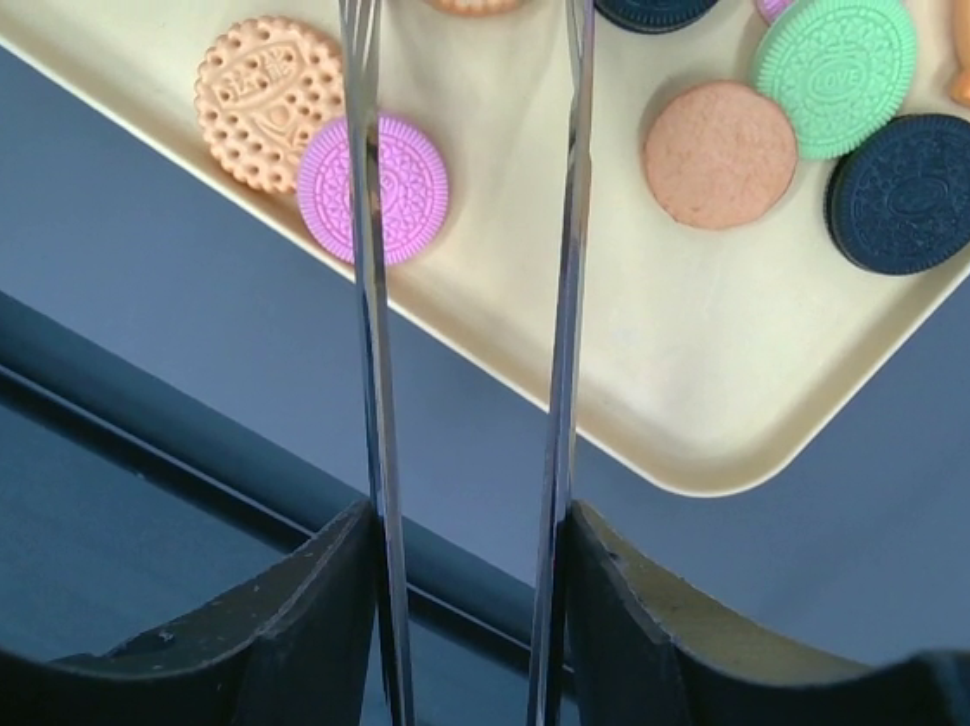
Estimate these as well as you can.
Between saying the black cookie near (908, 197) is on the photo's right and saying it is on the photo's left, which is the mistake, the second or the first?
the second
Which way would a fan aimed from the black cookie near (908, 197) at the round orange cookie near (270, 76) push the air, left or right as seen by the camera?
left
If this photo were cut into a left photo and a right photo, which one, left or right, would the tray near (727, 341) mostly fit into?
right
